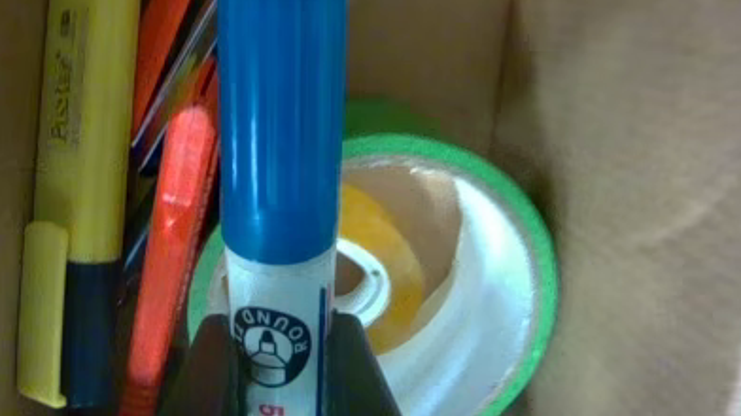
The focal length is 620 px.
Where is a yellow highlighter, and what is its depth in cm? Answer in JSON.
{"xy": [72, 233], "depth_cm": 14.5}
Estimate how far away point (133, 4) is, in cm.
14.9
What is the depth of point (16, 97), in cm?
14.1
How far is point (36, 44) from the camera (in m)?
0.15
